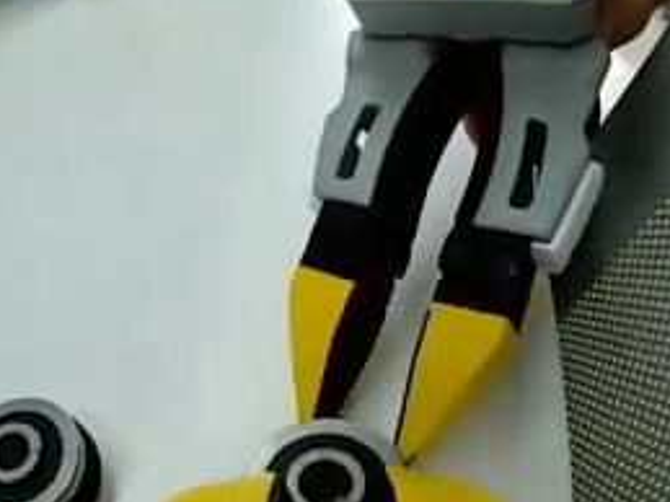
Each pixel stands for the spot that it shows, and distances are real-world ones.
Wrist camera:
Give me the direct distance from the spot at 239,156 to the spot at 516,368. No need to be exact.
17 cm
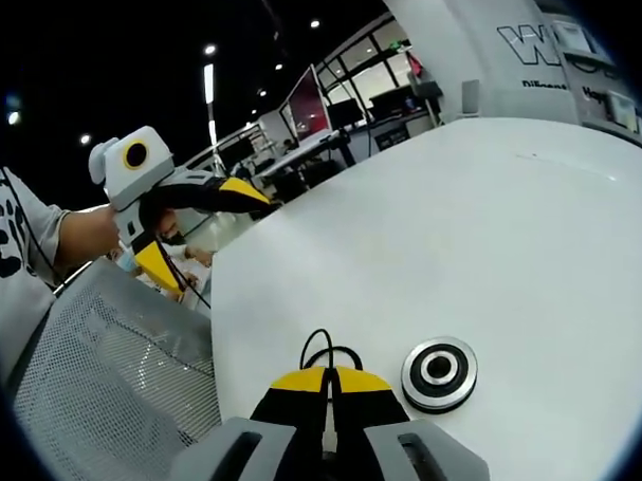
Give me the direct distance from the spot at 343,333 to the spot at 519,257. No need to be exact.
16 cm
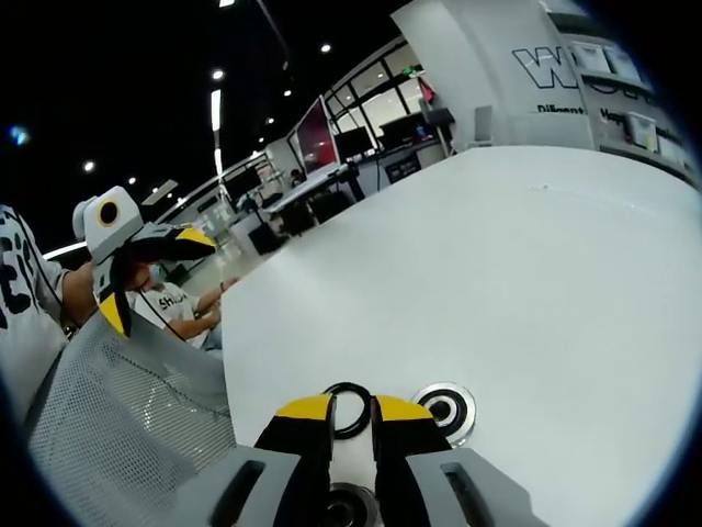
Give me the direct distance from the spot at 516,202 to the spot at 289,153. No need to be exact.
519 cm
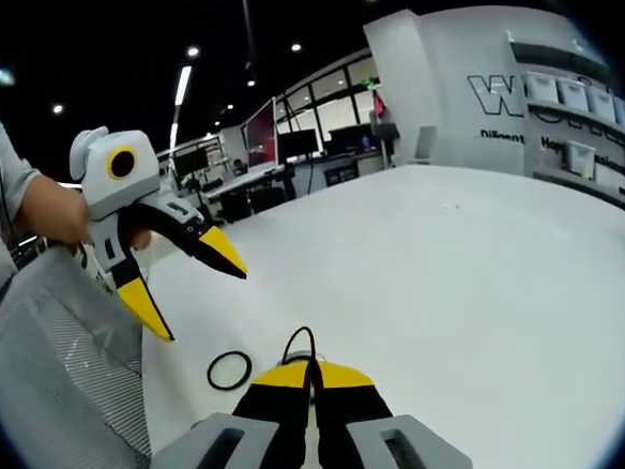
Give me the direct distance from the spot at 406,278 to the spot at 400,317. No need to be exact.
6 cm
